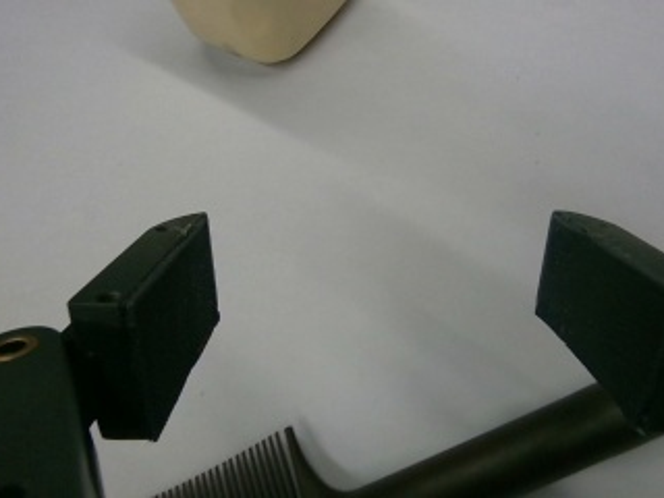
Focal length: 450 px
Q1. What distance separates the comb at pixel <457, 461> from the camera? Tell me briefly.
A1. Close to 13.2cm.

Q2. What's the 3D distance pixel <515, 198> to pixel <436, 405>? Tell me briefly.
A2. Roughly 8.6cm in a straight line.

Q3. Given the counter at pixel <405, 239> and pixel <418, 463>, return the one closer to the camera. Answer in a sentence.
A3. Pretty sure it's pixel <418, 463>.

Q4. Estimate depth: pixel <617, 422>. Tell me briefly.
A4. Maybe 12.5cm.

